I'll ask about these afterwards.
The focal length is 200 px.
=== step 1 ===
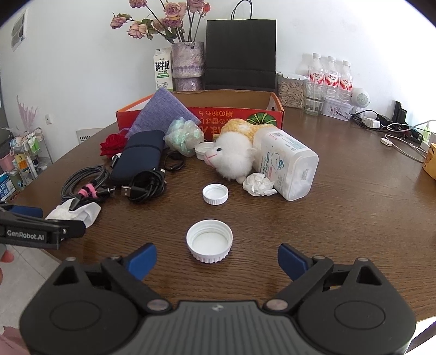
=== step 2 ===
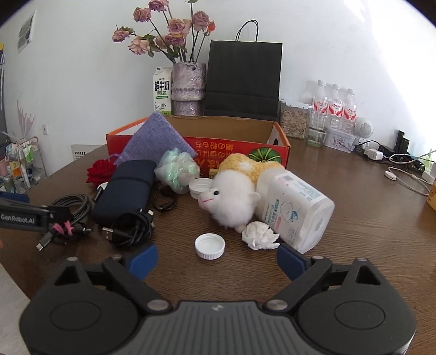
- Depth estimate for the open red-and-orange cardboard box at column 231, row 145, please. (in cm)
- 30.3 centimetres
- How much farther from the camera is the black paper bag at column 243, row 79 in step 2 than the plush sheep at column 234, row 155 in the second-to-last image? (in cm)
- 35.1 centimetres
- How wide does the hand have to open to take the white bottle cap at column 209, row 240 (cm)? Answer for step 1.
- 4.1 centimetres
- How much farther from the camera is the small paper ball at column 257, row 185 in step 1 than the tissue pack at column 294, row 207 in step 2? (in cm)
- 5.6 centimetres
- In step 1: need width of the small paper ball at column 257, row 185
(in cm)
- 2.7 centimetres
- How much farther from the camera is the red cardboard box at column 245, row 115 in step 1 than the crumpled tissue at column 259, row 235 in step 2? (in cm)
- 12.1 centimetres
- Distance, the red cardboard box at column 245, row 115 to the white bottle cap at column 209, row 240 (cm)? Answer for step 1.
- 23.5 centimetres
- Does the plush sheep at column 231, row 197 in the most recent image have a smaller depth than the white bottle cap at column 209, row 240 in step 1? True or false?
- False
